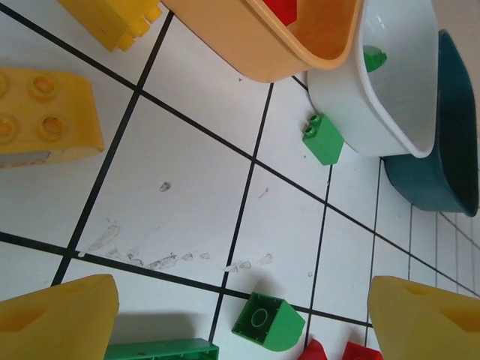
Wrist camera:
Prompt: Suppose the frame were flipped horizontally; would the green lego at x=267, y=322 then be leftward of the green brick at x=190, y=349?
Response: Yes.

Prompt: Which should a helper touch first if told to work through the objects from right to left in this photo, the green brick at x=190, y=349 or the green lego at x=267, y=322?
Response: The green lego.

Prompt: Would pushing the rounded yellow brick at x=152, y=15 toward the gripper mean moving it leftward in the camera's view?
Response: No.

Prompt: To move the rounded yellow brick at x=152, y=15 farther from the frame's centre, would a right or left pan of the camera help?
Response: Right.

